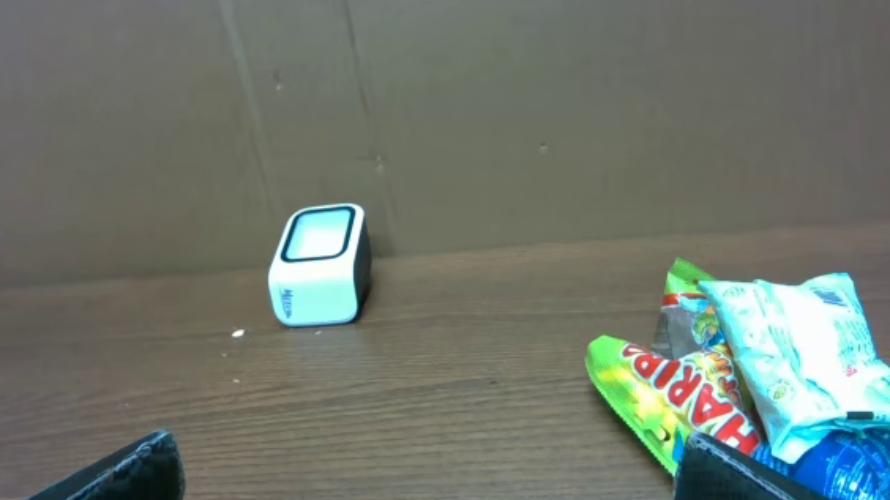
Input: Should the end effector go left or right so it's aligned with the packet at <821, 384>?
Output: I'd say right.
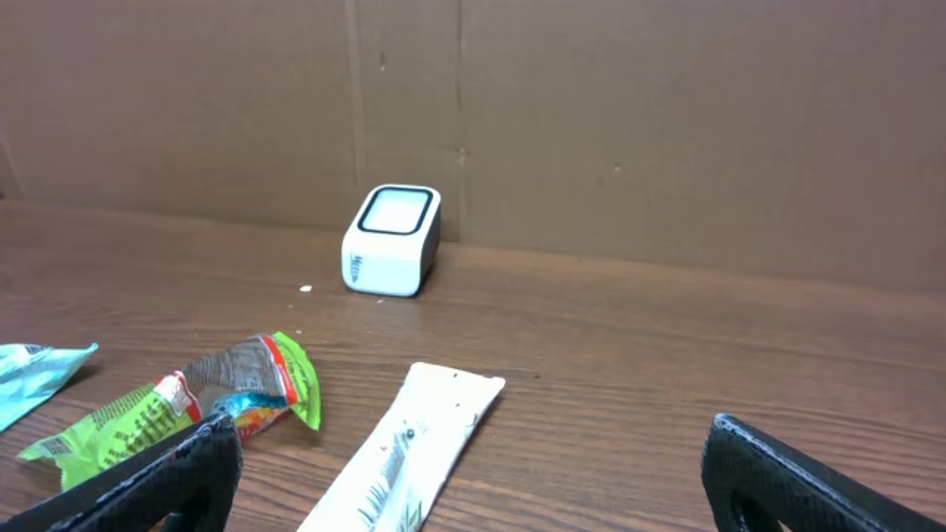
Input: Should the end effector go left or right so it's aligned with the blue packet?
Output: I'd say left.
